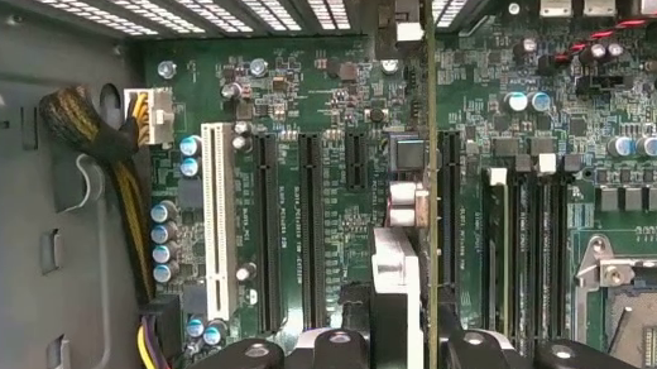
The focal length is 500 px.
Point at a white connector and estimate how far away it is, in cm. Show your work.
Location: (158, 97)
Opposite edges: (149, 89), (149, 144)
Span in the image = 144 - 89 = 55 px
Actual span ≈ 2.3 cm
Depth = focal length * actual span / span in the image = 500 * 2.3 / 55 = 20.9 cm
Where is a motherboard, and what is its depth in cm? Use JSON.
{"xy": [599, 176], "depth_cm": 21.9}
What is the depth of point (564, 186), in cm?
21.4
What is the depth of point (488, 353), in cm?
10.2
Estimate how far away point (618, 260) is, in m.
0.217
